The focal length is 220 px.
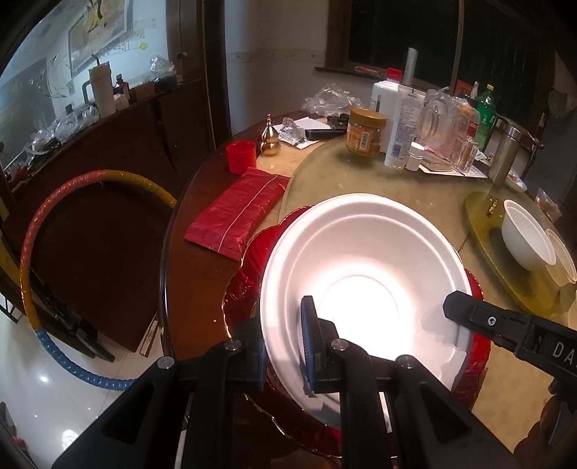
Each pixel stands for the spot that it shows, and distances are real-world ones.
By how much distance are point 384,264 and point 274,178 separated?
0.816ft

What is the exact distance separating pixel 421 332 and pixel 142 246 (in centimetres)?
105.1

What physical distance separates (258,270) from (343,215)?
71 mm

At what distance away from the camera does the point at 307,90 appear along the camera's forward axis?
1320 mm

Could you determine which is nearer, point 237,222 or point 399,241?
point 399,241

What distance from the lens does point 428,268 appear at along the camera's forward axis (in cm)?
12.9

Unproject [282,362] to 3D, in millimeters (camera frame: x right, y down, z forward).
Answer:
(-1, 46, 78)

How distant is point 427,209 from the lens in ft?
1.07

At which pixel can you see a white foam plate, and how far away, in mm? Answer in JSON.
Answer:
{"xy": [364, 285], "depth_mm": 143}

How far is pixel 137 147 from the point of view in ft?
2.53

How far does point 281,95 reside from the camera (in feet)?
4.59

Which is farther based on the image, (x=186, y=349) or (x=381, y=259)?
(x=186, y=349)

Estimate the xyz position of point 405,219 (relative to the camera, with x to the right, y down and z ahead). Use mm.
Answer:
(77, -16, 128)

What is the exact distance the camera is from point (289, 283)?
0.347 feet

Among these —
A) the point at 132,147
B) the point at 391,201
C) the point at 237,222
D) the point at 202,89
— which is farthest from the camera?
the point at 202,89

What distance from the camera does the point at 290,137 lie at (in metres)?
0.46

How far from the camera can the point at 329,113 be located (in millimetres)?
592

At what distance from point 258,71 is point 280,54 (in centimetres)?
22.1
